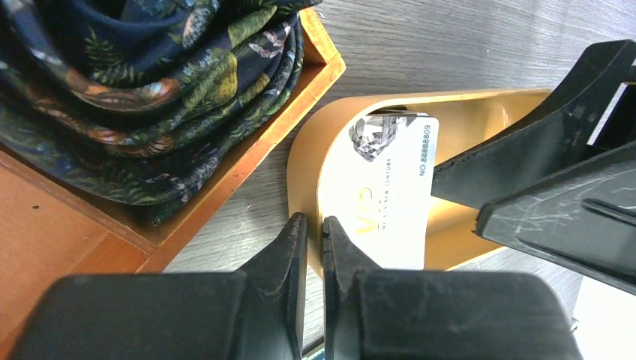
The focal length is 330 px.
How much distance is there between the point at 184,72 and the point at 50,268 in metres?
0.103

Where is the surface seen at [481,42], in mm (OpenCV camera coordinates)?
(120, -103, 236)

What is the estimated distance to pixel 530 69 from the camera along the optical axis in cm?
28.5

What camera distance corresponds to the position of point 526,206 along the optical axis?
113mm

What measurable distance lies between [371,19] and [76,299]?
182 millimetres

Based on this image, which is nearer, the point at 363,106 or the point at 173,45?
the point at 173,45

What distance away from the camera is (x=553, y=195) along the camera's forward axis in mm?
111

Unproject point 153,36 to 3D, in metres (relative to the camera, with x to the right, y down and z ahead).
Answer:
(-0.033, -0.029, 0.064)

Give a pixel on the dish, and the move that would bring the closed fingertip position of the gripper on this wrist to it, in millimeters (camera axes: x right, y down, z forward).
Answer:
(480, 121), offset (122, -63, 89)

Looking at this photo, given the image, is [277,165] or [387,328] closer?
[387,328]

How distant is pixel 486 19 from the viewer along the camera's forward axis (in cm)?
23.2

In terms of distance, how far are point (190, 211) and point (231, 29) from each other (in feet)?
0.174

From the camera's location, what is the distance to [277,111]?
0.108m

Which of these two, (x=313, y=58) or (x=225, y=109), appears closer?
(x=225, y=109)

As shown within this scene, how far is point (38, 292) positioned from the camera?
0.383ft

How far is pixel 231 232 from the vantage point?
0.158 meters

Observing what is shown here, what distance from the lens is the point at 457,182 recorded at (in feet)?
0.532
